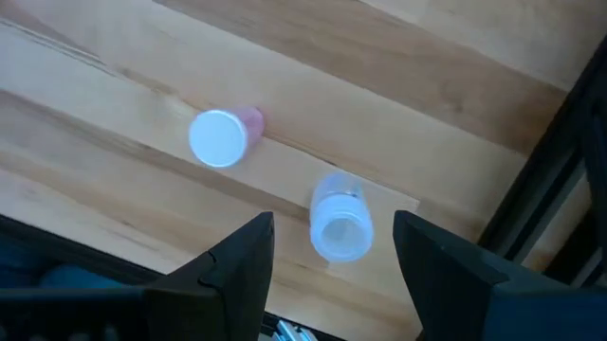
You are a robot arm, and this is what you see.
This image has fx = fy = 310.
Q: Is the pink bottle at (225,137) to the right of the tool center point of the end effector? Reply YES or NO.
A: NO.
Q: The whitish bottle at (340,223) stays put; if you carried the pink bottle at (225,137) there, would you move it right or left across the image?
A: Right.
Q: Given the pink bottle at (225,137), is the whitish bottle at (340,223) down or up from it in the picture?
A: Down.
